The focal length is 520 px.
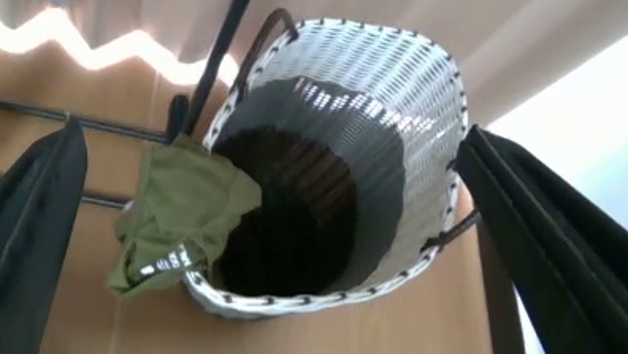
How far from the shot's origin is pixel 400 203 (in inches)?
33.94

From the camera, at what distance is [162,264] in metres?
0.53

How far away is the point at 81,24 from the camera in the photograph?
1008mm

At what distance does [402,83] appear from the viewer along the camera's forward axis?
900 mm

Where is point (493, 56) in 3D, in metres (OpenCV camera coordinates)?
(0.366, -0.248, 1.118)

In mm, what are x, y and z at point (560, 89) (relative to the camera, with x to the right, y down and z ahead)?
(532, -191, 1205)

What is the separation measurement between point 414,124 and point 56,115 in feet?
2.25

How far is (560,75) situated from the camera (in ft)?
3.85

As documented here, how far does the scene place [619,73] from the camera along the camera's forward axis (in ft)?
3.58

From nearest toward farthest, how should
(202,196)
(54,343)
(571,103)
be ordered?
(202,196) < (54,343) < (571,103)

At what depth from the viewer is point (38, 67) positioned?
3.262 feet

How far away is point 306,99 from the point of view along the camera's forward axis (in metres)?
0.93

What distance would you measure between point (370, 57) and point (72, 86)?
23.92 inches

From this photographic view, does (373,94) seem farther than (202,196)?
Yes

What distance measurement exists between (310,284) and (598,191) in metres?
0.60

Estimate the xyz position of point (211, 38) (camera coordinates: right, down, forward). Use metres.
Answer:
(-0.210, -0.285, 1.045)

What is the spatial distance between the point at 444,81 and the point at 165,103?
572 mm

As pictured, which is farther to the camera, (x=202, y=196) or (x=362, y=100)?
(x=362, y=100)

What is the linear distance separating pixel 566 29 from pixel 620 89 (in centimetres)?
16.4

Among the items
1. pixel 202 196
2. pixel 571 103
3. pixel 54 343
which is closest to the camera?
pixel 202 196

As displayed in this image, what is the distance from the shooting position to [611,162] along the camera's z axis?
1.08 metres

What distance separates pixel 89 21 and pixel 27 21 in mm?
136
